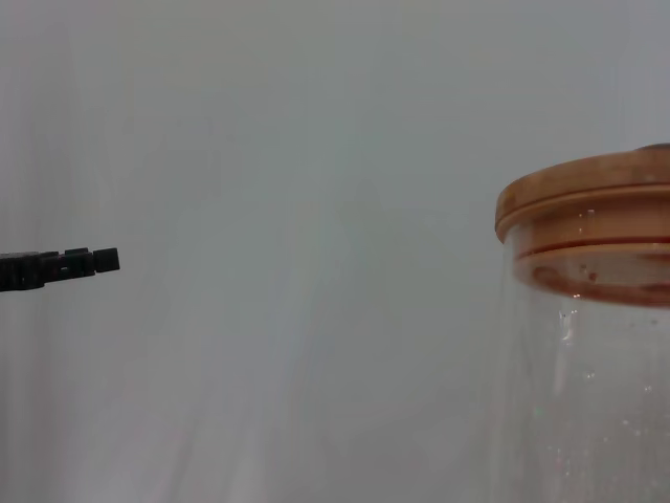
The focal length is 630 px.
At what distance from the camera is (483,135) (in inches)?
18.09

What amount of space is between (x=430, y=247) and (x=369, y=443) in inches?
5.46

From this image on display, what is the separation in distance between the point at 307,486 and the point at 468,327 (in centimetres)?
15.0

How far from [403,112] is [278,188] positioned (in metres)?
0.106

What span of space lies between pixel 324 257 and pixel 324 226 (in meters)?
0.022

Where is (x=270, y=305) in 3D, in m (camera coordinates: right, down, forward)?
(-0.050, 0.036, 0.438)

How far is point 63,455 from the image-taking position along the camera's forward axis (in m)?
0.426

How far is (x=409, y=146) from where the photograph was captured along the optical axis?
45.6 cm

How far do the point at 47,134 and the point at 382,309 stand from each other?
26.8 centimetres

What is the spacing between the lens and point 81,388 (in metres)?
0.431

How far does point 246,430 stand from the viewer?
1.397 ft

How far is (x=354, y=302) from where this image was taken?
43.6 cm

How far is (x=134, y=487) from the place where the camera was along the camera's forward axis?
422mm

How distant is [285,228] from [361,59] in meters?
0.138

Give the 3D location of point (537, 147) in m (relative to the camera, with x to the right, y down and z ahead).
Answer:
(0.139, -0.076, 0.453)

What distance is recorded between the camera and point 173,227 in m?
0.446

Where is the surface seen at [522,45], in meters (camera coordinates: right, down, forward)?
(0.133, -0.153, 0.471)

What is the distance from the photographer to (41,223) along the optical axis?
0.446m
